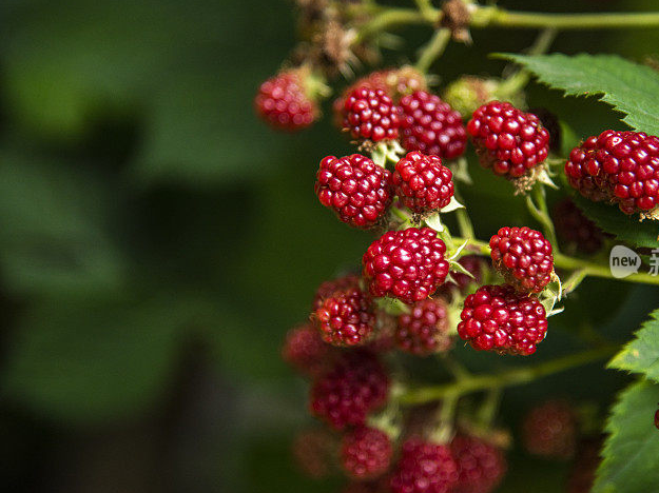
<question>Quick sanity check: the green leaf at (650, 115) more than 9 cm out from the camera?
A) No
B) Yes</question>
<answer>B)</answer>
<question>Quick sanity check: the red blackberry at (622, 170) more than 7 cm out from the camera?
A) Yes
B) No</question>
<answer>A)</answer>
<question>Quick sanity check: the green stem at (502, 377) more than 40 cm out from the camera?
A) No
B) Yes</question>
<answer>A)</answer>
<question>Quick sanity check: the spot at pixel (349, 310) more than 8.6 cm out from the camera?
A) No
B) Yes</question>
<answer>B)</answer>
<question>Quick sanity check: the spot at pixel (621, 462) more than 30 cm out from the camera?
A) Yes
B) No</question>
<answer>B)</answer>
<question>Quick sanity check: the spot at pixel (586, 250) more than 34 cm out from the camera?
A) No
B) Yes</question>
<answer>A)</answer>
